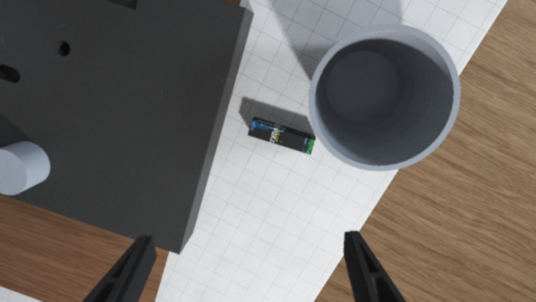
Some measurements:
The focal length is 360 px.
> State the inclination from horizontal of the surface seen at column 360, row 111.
Approximately 0 deg
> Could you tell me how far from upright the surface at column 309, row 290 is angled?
Approximately 90 deg
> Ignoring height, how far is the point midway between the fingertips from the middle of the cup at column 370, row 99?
Approximately 8 cm
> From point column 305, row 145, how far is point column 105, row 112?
Approximately 15 cm
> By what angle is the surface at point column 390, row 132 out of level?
Approximately 81 deg
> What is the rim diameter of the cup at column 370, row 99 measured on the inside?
Approximately 7 cm
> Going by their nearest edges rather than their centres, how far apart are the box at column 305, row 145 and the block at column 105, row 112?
Approximately 2 cm
